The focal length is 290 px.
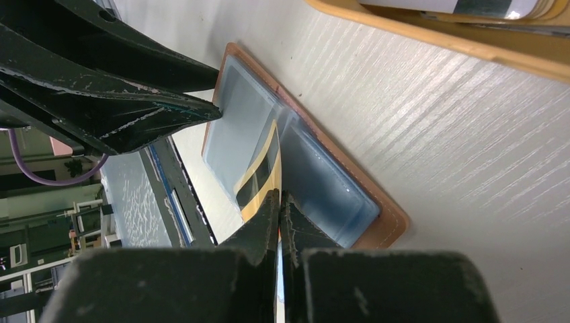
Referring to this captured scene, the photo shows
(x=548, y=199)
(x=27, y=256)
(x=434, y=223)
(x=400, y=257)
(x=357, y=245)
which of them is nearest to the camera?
(x=400, y=257)

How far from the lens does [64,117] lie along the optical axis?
16.7 centimetres

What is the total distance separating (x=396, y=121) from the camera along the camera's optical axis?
0.378ft

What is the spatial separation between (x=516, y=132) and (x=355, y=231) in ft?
0.230

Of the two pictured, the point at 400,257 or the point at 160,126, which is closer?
the point at 400,257

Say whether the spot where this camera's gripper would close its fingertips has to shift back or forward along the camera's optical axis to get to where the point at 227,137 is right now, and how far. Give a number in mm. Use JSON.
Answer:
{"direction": "forward", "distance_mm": 58}

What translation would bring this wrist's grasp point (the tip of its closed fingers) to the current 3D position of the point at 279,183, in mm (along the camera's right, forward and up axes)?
(0, 6, 6)

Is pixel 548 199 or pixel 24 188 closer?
pixel 548 199

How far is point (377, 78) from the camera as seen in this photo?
0.119m

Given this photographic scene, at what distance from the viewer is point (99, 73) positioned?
6.38 inches

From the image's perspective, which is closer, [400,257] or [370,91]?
[400,257]

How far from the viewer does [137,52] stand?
187mm

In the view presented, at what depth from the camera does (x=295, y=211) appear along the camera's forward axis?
0.110m

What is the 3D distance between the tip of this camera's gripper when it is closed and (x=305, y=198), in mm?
13

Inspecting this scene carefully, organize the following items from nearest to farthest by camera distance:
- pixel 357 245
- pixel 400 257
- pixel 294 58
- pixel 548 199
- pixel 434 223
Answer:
pixel 400 257 < pixel 548 199 < pixel 434 223 < pixel 357 245 < pixel 294 58

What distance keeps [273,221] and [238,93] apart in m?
0.116

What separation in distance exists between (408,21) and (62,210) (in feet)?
16.914

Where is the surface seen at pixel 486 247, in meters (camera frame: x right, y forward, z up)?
(0.068, 0.096, -0.028)

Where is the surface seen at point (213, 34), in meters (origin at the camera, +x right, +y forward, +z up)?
(-0.054, 0.223, 0.099)

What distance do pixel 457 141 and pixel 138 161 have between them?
457mm

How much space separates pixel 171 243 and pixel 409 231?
0.330 metres

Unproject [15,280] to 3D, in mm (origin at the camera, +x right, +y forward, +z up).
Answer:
(-2823, 3047, -1246)

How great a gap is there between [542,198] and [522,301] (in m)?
0.034

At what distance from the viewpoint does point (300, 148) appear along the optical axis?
151mm

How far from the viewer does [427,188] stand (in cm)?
10.9

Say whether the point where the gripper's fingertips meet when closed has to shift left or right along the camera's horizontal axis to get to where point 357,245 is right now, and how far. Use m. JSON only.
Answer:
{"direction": "right", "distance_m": 0.035}

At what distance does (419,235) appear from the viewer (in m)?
0.114
